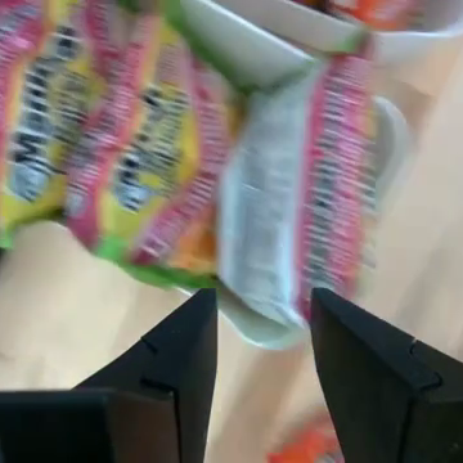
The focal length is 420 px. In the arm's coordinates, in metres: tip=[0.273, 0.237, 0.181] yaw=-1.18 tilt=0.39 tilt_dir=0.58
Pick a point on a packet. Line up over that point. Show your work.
Packet: at (296, 199)
Where the gripper would land: (261, 282)
Offset right in the picture ≈ 0.015 m
Offset up in the picture ≈ 0.037 m
Picture right, in the arm's axes = (cos(yaw), sin(yaw)) = (cos(-1.18), sin(-1.18)) = (0.381, -0.925)
Picture up, in the arm's axes = (-sin(yaw), cos(yaw)) = (0.925, 0.381)
Move = offset right * picture right + offset up * picture up = 0.015 * (0.381, -0.925) + 0.037 * (0.925, 0.381) = (0.040, 0.000) m
Target = tip + move = (0.273, 0.237) + (0.040, 0.000) = (0.313, 0.237) m
Distance to move = sqrt(0.040^2 + 0.000^2) = 0.040 m
Already lined up (within 0.02 m)? 0.040 >= 0.02, so no
